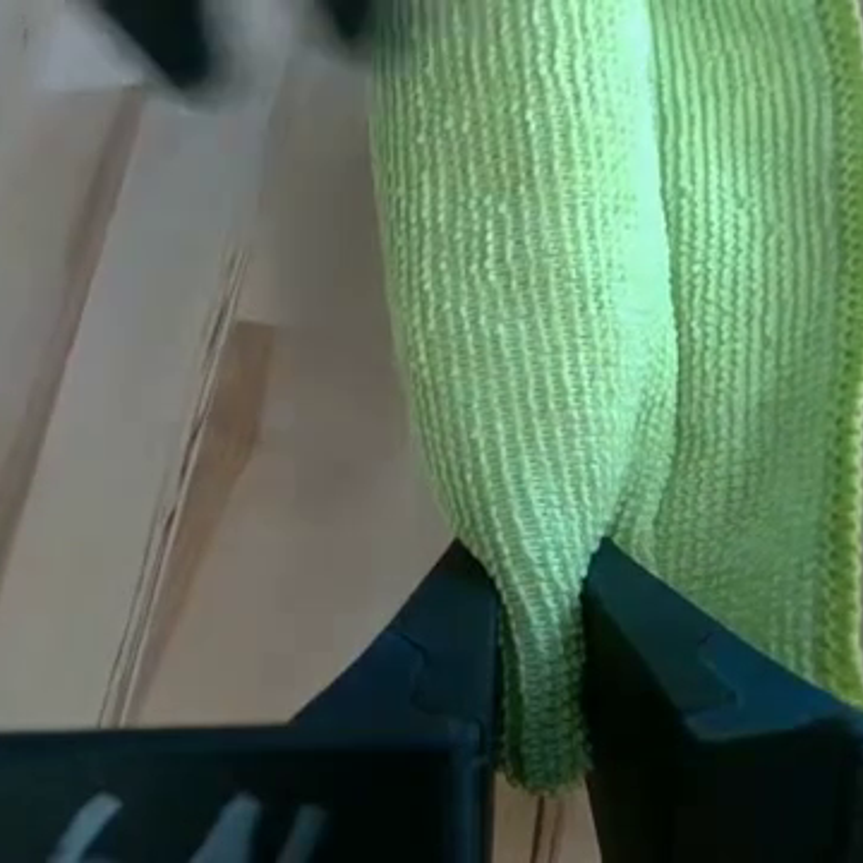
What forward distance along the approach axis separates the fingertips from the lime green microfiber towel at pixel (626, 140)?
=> About 1.7 cm, forward only.
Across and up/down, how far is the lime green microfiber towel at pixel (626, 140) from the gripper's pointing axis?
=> Move 1.3 cm right and 5.6 cm up.
